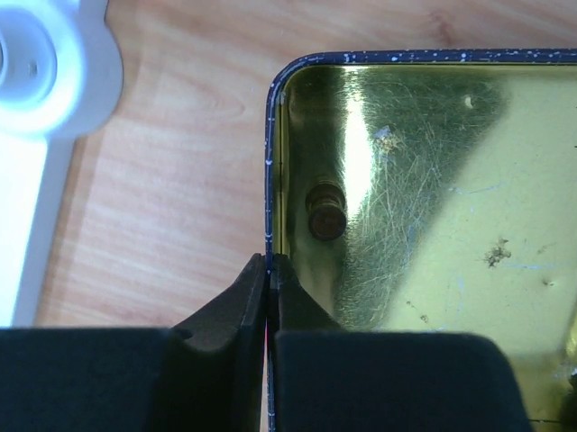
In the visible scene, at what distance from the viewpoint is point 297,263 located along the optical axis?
17.3 centimetres

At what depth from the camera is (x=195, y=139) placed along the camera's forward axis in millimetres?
175

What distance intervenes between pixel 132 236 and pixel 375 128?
0.124m

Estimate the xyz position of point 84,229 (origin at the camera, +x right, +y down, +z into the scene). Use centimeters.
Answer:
(-10.0, 0.7, 18.9)

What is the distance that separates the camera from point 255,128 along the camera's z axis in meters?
0.172

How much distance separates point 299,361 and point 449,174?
15.1cm

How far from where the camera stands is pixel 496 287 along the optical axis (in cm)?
17.6

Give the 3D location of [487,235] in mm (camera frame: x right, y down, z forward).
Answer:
(87, 9, 170)

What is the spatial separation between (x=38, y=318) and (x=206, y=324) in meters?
0.171

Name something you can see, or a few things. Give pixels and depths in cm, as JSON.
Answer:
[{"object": "gold tin", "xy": [486, 180], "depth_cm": 16.4}]

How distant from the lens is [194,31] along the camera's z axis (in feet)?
0.538

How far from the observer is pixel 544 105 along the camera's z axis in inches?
6.13

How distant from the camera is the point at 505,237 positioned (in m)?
0.170

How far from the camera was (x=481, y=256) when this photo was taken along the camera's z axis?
17.2 centimetres

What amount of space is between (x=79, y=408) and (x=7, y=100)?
0.492ft

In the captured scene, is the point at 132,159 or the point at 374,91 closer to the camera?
the point at 374,91
